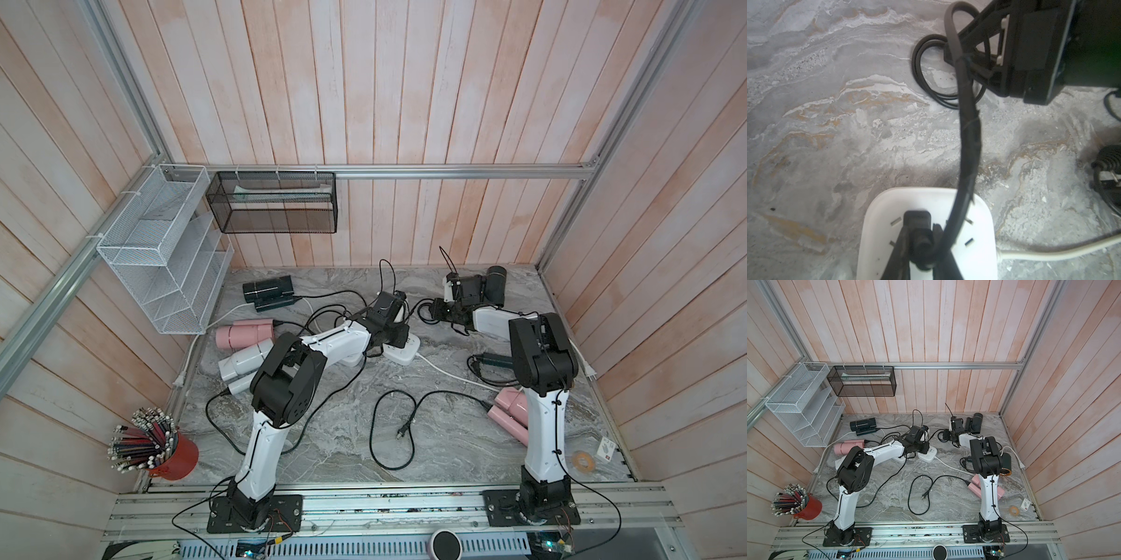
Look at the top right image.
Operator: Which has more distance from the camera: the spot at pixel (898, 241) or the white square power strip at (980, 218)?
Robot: The white square power strip at (980, 218) is deeper.
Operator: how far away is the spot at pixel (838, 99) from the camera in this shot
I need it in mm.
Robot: Maybe 135 millimeters.
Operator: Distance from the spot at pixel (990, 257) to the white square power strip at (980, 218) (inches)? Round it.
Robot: Roughly 1 inch.
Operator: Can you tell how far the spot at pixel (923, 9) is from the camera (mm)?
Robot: 184 millimeters or so.
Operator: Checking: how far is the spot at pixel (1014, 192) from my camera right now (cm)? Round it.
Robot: Around 17 centimeters.
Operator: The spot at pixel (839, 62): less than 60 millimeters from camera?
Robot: No.
